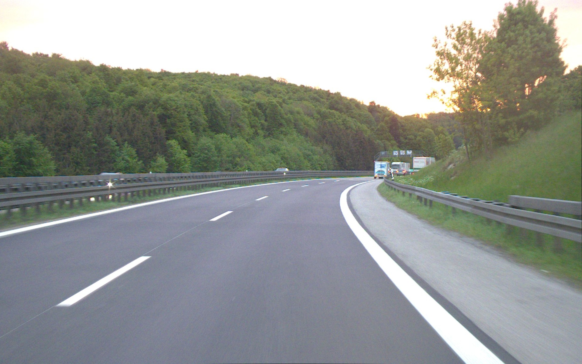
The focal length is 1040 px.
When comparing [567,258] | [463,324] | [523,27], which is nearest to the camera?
[463,324]

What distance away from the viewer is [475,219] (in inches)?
1001

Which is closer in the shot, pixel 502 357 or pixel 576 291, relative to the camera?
pixel 502 357

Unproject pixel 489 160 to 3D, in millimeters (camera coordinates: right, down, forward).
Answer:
(11249, -1001, 58435)

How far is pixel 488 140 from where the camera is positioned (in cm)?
6083

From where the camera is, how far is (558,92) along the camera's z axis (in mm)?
57560

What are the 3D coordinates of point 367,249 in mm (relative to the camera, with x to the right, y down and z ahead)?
(1486, 1343, 19636)

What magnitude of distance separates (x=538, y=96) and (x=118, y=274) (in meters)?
48.0

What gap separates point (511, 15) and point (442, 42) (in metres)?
6.18

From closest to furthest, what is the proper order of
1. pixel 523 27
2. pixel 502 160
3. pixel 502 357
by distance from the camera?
pixel 502 357 → pixel 502 160 → pixel 523 27

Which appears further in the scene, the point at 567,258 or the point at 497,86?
the point at 497,86

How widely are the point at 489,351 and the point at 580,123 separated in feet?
154

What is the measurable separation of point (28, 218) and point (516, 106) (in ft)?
119

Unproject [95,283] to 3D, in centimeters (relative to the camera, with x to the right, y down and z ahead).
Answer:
(-254, 136, 1360)

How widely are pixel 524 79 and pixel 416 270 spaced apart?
43.7 metres

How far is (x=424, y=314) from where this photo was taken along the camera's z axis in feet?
36.3

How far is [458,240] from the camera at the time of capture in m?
22.1

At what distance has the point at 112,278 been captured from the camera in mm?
14019

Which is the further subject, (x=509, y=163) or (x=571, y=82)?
(x=571, y=82)

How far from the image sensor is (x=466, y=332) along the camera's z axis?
32.5 feet

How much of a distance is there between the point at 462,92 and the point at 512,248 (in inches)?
1500

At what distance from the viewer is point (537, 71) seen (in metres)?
57.5

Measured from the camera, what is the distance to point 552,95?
2249 inches
